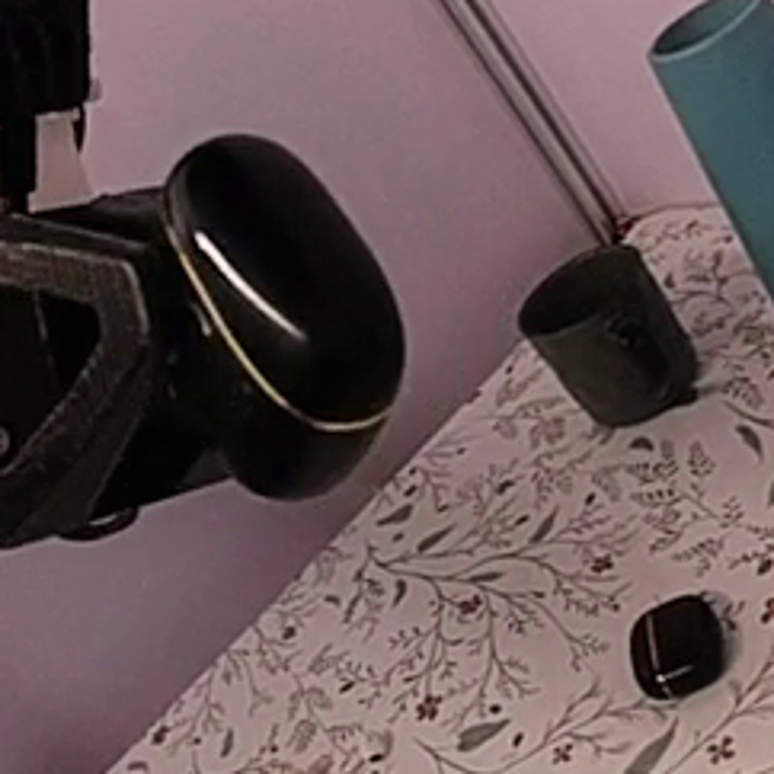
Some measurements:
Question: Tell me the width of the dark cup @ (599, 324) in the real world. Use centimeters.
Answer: approximately 7.7 centimeters

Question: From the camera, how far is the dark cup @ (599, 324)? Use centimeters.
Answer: approximately 64.6 centimeters

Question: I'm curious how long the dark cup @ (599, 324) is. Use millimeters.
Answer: approximately 118 millimeters

